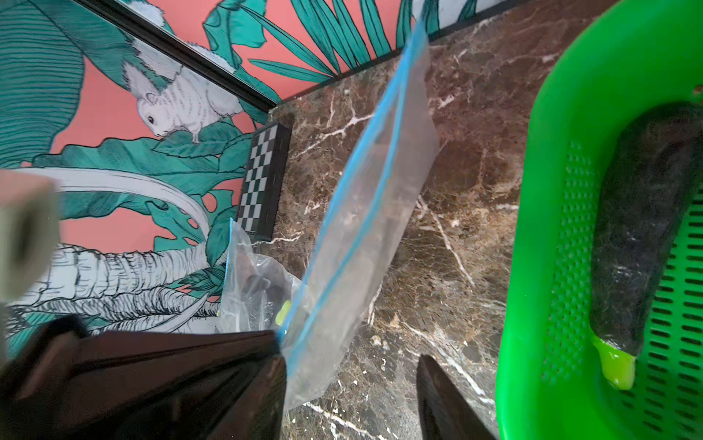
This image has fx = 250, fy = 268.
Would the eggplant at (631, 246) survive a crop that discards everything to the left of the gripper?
yes
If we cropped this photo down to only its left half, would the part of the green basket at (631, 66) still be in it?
no
